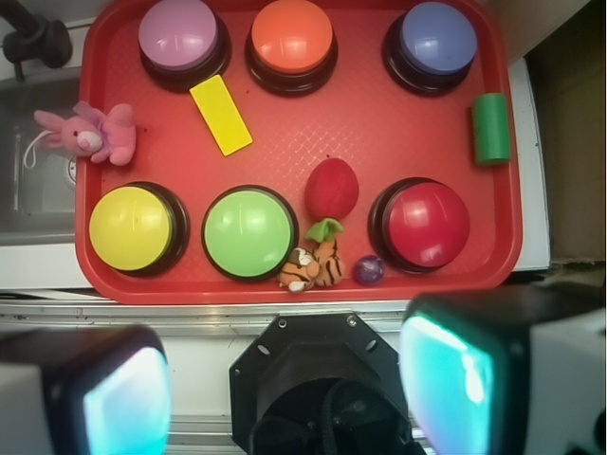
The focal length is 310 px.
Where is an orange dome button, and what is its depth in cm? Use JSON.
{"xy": [291, 32], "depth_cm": 26.8}
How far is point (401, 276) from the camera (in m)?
0.291
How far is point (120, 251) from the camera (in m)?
0.257
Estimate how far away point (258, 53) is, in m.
0.275
